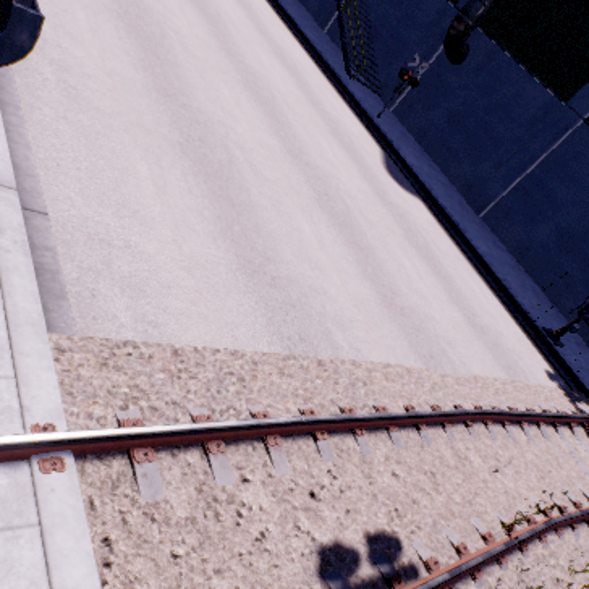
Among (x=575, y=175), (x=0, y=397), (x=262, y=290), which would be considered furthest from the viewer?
(x=575, y=175)

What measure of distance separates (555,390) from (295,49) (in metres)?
18.0

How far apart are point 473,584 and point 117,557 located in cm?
455

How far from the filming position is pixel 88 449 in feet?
13.1

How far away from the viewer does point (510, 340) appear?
14683 mm

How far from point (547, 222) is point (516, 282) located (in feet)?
12.5

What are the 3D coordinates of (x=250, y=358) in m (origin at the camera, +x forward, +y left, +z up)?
(6.52, 0.58, -0.84)

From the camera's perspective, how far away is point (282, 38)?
23.9m

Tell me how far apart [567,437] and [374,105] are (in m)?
18.5

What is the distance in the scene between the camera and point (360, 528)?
5482 millimetres

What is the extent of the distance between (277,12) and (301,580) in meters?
28.5

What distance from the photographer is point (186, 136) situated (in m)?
10.3

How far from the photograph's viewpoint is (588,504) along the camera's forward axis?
32.6 feet

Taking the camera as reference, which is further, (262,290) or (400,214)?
(400,214)

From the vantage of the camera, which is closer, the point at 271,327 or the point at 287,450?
the point at 287,450

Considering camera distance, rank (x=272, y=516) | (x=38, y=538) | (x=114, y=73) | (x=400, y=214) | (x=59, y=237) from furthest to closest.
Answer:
(x=400, y=214) → (x=114, y=73) → (x=59, y=237) → (x=272, y=516) → (x=38, y=538)

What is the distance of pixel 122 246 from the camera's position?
21.7 feet

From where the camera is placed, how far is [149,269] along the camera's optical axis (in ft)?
21.8

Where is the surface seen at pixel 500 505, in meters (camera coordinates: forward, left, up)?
(7.84, -3.19, -3.30)

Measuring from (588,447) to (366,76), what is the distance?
23.1 meters

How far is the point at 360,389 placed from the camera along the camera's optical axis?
760 centimetres

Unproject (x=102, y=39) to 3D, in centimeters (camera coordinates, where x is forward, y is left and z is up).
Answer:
(1092, 388, 502)

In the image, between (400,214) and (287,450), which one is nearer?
(287,450)
